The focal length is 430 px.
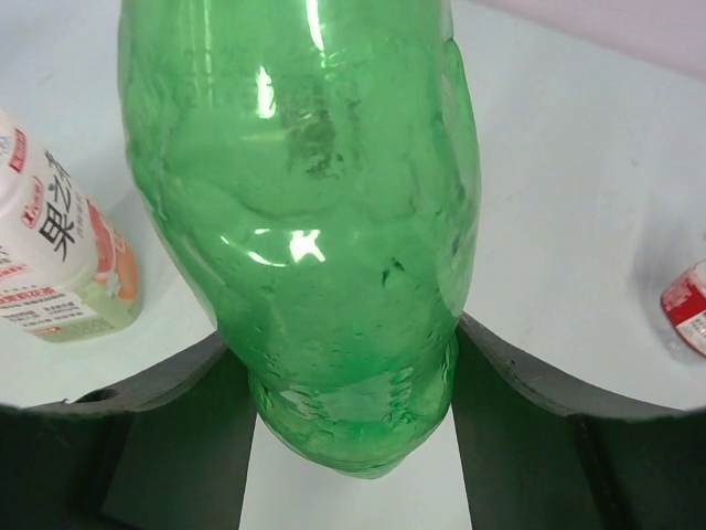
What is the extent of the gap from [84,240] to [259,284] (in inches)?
9.99

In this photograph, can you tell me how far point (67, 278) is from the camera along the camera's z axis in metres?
0.262

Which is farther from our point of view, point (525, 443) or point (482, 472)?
point (482, 472)

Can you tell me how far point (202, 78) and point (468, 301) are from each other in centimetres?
33.3

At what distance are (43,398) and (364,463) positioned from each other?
0.318 meters

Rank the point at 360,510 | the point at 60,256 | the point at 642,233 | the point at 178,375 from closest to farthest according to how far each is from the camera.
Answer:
the point at 178,375
the point at 60,256
the point at 360,510
the point at 642,233

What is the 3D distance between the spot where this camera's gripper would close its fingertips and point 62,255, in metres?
0.199

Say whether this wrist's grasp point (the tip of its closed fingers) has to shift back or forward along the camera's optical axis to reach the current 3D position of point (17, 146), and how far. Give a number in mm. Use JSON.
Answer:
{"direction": "forward", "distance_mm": 66}

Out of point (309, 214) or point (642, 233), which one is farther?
point (642, 233)

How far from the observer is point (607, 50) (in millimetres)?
532

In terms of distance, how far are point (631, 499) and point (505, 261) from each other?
35.0cm

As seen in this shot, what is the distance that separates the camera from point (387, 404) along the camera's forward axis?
0.300ft

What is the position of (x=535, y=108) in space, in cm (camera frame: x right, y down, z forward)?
(19.8, -17.8, 47.8)

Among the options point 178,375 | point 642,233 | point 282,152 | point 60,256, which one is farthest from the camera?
point 642,233

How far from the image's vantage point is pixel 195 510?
84 millimetres

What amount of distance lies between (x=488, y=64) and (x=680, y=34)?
0.222m

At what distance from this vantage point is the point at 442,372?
0.112 meters

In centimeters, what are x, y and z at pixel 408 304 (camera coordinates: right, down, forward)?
(0.9, 0.6, 7.4)

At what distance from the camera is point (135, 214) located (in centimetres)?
39.1

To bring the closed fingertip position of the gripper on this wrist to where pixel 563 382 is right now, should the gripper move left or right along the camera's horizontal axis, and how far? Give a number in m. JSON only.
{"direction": "right", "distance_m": 0.041}

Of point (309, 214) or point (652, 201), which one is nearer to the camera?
point (309, 214)

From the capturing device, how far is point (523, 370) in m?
0.090

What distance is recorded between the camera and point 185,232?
2.47 inches

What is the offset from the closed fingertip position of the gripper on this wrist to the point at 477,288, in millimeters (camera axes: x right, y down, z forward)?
(104, 1, 222)

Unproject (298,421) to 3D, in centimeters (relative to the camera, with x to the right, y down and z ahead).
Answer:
(-1.3, 3.4, 9.6)

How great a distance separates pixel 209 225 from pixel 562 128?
493 mm

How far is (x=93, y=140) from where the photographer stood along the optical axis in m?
0.429
